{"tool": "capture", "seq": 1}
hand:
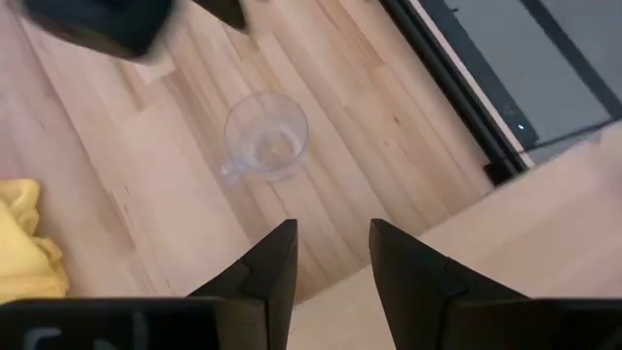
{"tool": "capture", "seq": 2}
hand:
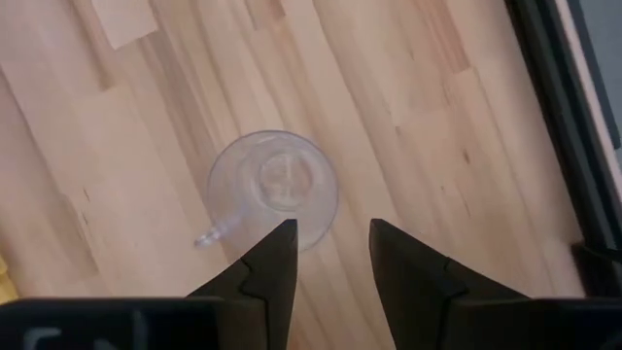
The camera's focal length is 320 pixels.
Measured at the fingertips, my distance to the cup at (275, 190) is 15.2 centimeters.
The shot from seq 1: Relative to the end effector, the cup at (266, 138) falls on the left.
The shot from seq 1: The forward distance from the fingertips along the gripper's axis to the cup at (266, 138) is 25.3 centimeters.
